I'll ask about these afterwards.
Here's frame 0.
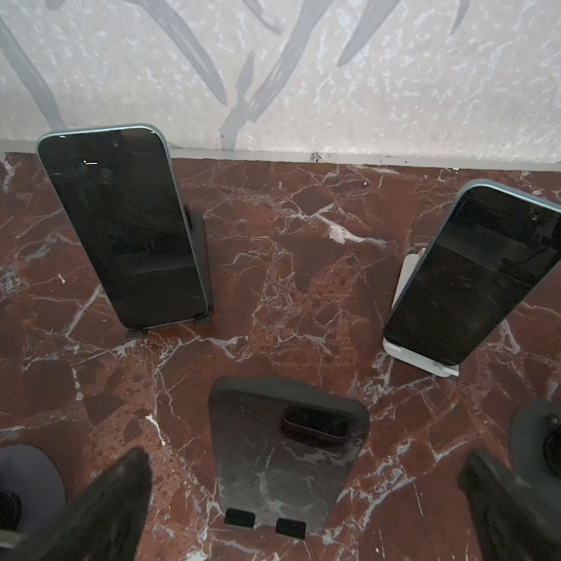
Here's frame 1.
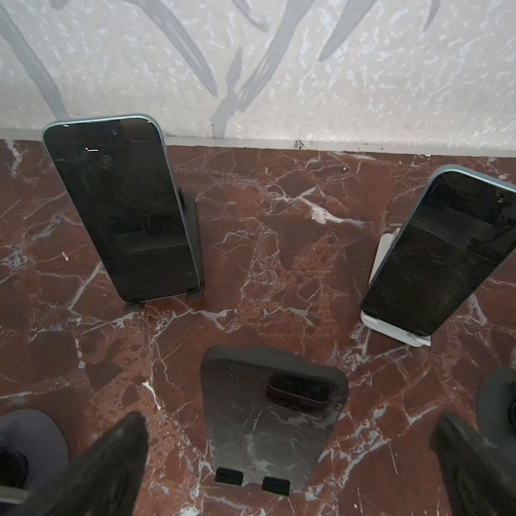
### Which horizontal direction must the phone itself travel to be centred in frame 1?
Left

